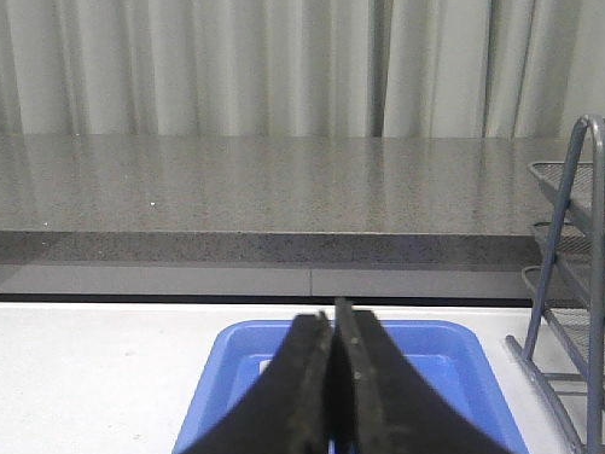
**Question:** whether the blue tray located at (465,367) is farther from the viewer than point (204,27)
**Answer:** No

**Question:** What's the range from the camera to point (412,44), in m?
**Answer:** 1.146

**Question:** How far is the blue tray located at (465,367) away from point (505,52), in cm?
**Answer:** 76.3

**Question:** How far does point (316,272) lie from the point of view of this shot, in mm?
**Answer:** 735

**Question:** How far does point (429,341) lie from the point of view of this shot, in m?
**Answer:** 0.619

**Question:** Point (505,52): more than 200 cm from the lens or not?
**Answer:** No

